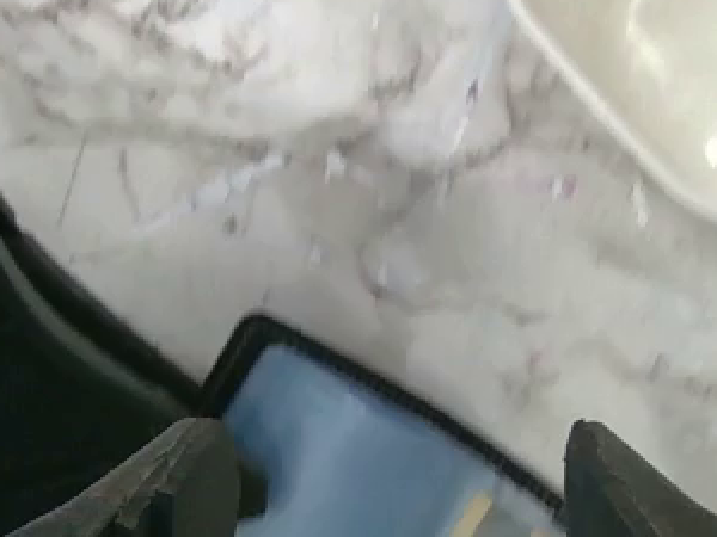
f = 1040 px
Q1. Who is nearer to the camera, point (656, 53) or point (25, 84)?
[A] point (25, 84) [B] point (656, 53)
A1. [B]

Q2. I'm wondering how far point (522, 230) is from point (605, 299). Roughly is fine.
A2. 3 centimeters

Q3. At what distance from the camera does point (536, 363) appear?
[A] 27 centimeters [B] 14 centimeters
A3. [A]

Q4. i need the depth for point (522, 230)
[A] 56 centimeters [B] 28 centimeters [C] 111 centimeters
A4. [B]

